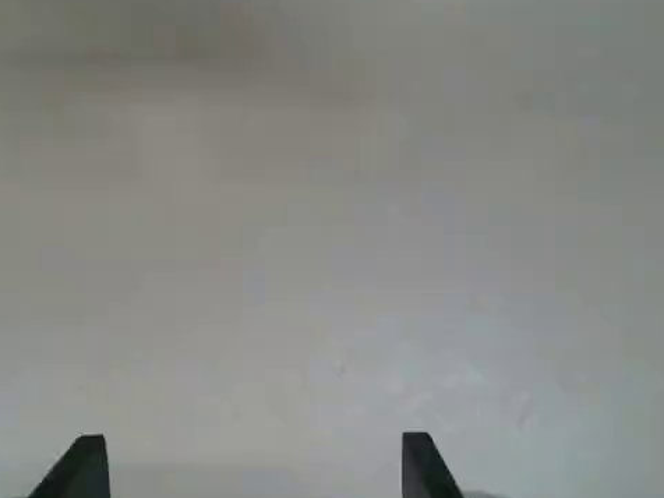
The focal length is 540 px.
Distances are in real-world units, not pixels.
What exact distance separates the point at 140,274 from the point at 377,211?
0.11 m

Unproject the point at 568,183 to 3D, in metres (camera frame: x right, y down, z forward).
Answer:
(0.102, -0.028, 0.241)

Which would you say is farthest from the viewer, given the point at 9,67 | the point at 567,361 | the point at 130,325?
the point at 567,361

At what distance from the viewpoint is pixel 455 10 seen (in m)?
0.22

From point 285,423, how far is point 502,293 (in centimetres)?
12.0

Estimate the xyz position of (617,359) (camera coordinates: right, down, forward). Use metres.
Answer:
(0.135, 0.052, 0.266)

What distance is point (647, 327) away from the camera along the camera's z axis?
26.2cm

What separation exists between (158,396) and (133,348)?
0.03 metres

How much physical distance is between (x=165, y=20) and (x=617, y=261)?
22.2 cm

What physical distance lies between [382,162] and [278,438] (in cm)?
14.3

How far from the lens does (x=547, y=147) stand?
0.776ft

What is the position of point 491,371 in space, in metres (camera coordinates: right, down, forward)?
(0.076, 0.059, 0.264)

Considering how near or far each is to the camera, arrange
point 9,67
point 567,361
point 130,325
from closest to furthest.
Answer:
point 9,67 < point 130,325 < point 567,361

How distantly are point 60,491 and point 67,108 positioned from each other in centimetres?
16.3

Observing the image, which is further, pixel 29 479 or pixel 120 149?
pixel 29 479

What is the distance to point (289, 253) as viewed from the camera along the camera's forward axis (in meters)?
0.24

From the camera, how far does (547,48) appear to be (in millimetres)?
226

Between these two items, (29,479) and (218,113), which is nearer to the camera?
(218,113)

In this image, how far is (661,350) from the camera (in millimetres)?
266

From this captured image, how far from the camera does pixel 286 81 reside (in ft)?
0.73

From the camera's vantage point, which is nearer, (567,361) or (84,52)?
(84,52)

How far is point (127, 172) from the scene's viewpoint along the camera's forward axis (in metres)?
0.23

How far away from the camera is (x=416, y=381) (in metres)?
0.26
